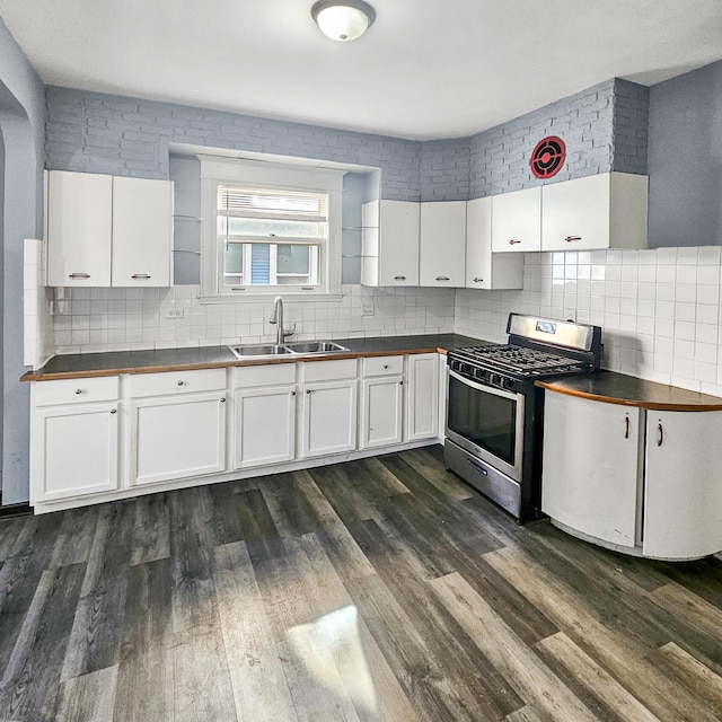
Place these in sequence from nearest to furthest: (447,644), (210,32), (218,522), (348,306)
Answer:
(447,644) → (210,32) → (218,522) → (348,306)

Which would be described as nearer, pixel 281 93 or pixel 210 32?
pixel 210 32

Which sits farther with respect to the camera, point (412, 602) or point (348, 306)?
point (348, 306)

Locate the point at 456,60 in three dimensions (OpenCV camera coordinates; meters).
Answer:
(0.51, -1.61, 2.80)

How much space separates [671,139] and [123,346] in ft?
12.4

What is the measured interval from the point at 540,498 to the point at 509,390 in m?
0.67

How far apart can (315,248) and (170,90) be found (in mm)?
1605

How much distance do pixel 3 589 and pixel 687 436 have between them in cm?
335

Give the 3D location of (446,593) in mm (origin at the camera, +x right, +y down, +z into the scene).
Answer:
(401, 1097, 2465)

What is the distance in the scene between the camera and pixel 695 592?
2482 millimetres

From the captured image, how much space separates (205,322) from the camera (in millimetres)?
4062

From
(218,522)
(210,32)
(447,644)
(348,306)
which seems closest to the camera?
(447,644)

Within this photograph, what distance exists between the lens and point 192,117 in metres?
3.64

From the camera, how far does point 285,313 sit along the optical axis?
4.33 m

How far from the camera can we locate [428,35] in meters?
2.52

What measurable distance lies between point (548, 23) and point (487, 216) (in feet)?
5.69

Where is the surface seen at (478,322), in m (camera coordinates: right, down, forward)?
(1.06, -0.35, 4.73)

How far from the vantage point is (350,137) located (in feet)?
13.7

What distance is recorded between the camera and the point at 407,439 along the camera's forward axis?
166 inches

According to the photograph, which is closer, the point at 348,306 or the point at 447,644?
the point at 447,644

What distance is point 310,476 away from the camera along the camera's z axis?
3.79 meters

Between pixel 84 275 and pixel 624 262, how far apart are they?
136 inches

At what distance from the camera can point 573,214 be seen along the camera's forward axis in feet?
10.7
